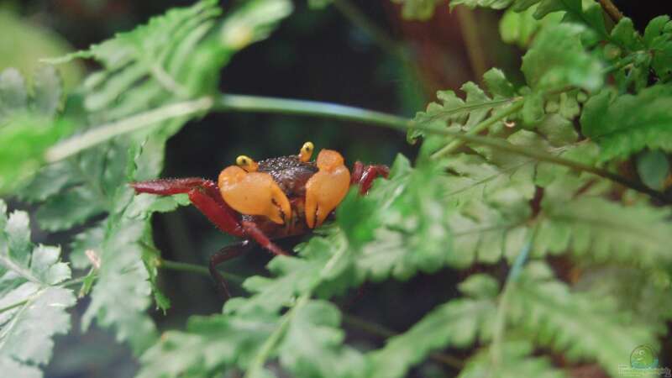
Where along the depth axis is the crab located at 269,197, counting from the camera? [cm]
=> 18.1cm
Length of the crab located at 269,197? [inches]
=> 1.9in
